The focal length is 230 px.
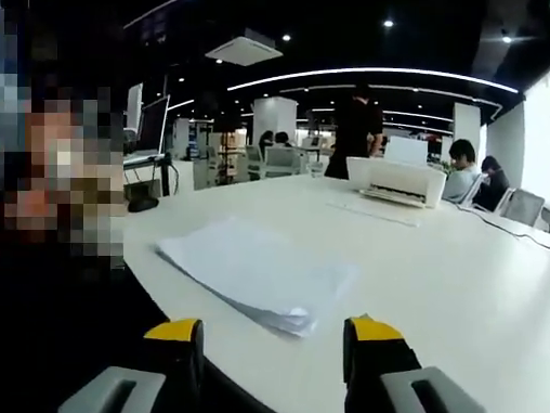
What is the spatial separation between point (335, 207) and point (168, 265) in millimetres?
504

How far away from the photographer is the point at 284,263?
0.335 metres

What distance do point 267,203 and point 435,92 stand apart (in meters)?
5.468

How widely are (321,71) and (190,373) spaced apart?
486.2 cm

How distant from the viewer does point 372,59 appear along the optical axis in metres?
3.265

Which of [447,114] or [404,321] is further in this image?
[447,114]

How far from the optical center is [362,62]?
340.8cm

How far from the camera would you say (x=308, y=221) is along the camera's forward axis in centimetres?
53.5

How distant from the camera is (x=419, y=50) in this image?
8.123 ft

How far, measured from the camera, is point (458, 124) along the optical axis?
3719 millimetres

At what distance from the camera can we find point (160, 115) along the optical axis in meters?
0.819

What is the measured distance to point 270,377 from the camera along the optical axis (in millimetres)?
147

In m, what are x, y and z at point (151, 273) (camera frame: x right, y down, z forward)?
(-0.178, 0.095, 0.284)

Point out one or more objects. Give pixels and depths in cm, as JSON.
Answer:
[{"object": "printer", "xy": [397, 182], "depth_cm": 82.2}]

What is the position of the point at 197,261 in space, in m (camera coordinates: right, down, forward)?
(-0.117, 0.082, 0.324)

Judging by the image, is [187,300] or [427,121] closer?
[187,300]

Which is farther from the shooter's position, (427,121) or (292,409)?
(427,121)

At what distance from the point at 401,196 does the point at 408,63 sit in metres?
3.767
